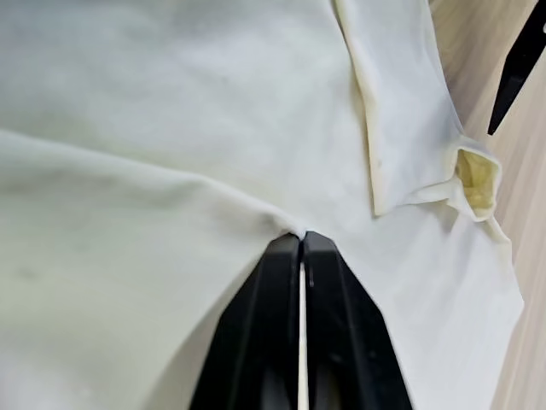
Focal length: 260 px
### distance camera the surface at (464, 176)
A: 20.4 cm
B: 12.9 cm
A

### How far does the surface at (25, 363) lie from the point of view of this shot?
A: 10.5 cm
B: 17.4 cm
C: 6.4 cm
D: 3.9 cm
C

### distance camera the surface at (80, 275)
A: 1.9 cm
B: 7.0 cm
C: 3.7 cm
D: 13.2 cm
B

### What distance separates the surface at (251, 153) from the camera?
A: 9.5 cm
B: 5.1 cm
A

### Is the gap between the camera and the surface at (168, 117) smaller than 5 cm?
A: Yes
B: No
B

